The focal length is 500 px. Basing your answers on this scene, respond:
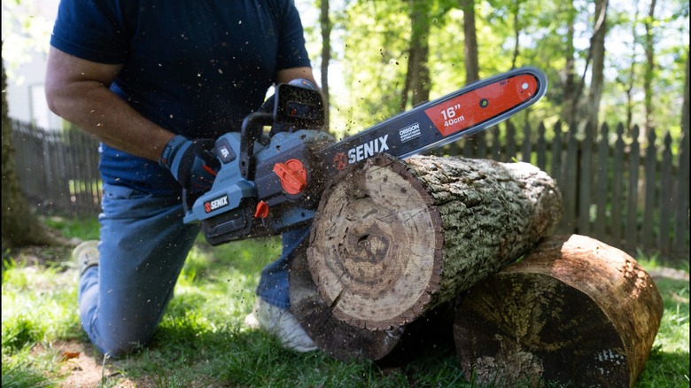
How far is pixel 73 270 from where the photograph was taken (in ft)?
13.6

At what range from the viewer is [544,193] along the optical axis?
247 cm

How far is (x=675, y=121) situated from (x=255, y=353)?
1927cm

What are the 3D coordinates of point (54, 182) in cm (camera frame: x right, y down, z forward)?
(-513, -21, 875)

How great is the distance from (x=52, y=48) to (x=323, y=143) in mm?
1350

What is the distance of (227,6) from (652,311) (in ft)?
8.01

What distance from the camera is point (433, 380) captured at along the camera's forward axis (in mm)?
2045

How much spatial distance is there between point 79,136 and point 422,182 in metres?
7.38

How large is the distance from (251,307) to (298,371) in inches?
37.2

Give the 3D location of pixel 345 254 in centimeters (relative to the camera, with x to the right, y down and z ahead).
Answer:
(0, 21, 173)

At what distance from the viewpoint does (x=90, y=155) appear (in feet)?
24.3

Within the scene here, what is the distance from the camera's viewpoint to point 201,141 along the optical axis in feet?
7.07

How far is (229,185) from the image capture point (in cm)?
201

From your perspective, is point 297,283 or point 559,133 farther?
point 559,133

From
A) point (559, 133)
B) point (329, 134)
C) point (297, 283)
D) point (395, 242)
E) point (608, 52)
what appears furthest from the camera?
point (608, 52)

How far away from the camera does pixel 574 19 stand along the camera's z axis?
26.1 feet

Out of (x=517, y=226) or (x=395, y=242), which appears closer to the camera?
(x=395, y=242)

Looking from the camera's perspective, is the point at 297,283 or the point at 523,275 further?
the point at 297,283

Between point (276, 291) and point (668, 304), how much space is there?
2593 mm

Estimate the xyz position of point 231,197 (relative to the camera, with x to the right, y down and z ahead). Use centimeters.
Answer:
(-46, 2, 199)

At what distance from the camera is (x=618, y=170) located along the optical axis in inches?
217

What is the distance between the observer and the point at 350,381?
201 cm

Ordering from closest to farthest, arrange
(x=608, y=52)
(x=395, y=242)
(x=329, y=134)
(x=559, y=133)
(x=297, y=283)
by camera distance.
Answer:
(x=395, y=242)
(x=329, y=134)
(x=297, y=283)
(x=559, y=133)
(x=608, y=52)
